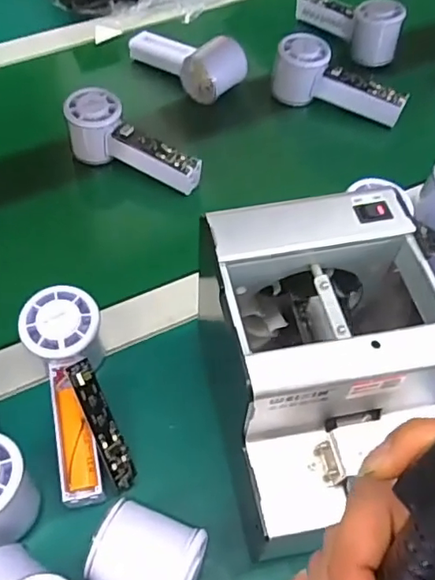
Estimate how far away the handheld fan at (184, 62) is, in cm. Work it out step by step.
Opposite edges: (129, 56), (247, 63)
Real size ≈ 13.9 cm
Size in pixels = √((247 - 129)² + (63 - 56)²) = 118 px
Focal length ≈ 560 px
Distance = focal length · real size / size in pixels = 560 · 13.9 / 118 = 66.0 cm
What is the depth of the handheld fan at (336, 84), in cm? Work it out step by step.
Opposite edges: (273, 66), (409, 95)
Real size ≈ 15.4 cm
Size in pixels = √((409 - 273)² + (95 - 66)²) = 139 px
Distance = focal length · real size / size in pixels = 560 · 15.4 / 139 = 62.0 cm
